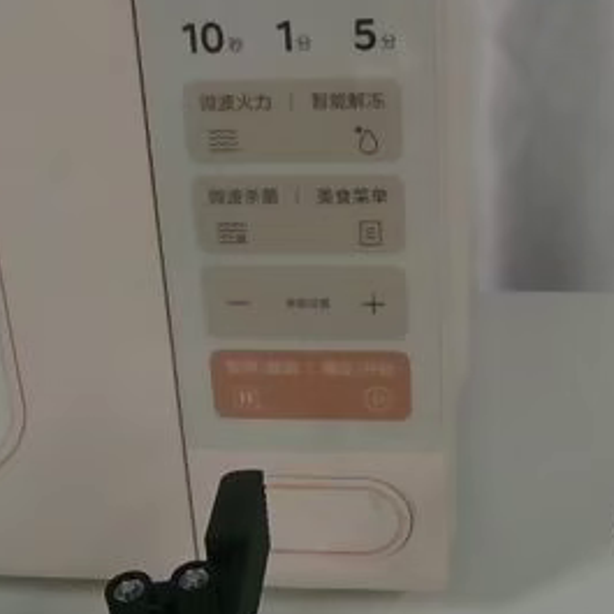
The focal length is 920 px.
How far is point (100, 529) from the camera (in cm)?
29.3
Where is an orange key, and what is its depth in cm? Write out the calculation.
Position in the image: (313, 383)
Opposite edges: (212, 385), (411, 385)
Size in pixels = 411 - 212 = 199 px
Real size ~ 5.9 cm
Distance = focal length * real size / size in pixels = 920 * 5.9 / 199 = 27.3 cm
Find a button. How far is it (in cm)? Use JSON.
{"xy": [332, 520], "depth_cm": 28.4}
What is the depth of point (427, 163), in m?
0.247
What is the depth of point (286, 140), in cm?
24.7
